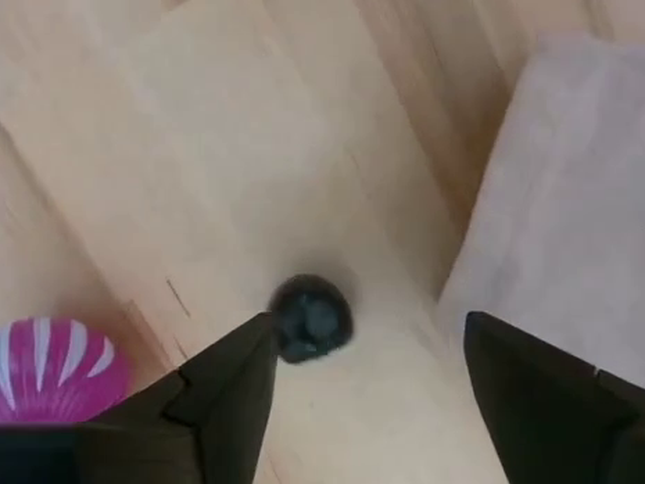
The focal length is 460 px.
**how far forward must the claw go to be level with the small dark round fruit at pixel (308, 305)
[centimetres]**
Close to 2.4 cm.

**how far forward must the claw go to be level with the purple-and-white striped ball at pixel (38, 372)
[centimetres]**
Close to 1.1 cm.

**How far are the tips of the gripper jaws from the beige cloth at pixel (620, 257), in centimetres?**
6.0 cm, roughly.

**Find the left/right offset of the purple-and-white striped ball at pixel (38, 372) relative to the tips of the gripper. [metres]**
0.094 m left, roughly.

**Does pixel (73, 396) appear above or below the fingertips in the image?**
In the image, pixel (73, 396) is below the fingertips.

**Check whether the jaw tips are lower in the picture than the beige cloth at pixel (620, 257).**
Yes.

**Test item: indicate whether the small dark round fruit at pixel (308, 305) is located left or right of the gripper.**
Left, as far as I can tell.

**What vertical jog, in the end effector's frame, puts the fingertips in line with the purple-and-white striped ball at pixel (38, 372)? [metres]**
It's 0.020 m down.

